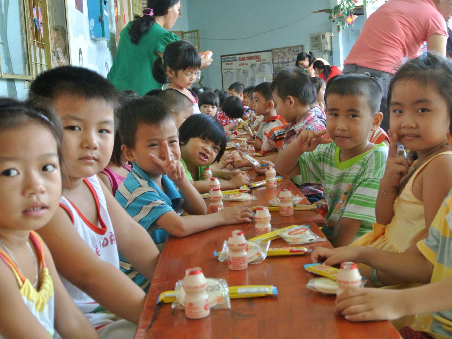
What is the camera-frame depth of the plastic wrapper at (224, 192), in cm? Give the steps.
Edges: (201, 195), (249, 188)
True span across the line of sight ≈ 24.7 cm
Apparent span = √((249 − 201)² + (195 − 188)²) = 49 px
Focal length ≈ 440 px
Distance from the camera = focal length × true span / apparent span = 440 × 24.7 / 49 = 221.8 cm
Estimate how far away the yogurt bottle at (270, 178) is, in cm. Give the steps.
Edges: (270, 165), (271, 188)
True span across the line of sight ≈ 11.6 cm
Apparent span = √((271 − 270)² + (188 − 165)²) = 23 px
Distance from the camera = focal length × true span / apparent span = 440 × 11.6 / 23 = 221.9 cm
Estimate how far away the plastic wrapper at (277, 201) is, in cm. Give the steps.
Edges: (268, 202), (304, 198)
True span across the line of sight ≈ 15.5 cm
Apparent span = √((304 − 268)² + (202 − 198)²) = 36 px
Distance from the camera = focal length × true span / apparent span = 440 × 15.5 / 36 = 189.4 cm
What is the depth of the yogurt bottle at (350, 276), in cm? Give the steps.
Edges: (342, 262), (342, 292)
True span across the line of sight ≈ 6.3 cm
Apparent span = 292 − 262 = 30 px
Distance from the camera = focal length × true span / apparent span = 440 × 6.3 / 30 = 92.4 cm
